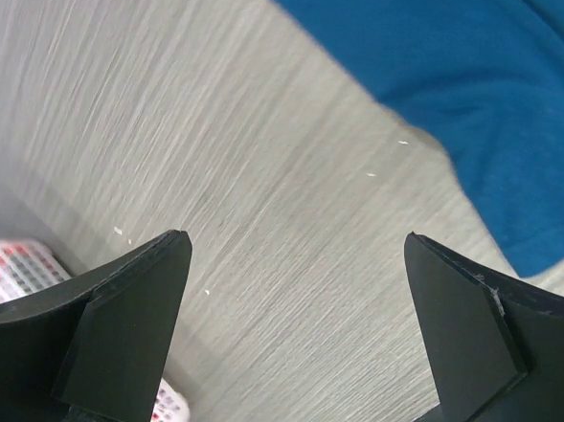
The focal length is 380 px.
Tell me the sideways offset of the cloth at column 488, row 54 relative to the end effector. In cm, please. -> right by 12.0cm
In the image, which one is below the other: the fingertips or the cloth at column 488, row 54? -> the fingertips
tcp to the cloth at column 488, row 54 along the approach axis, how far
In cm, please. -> 13.5cm
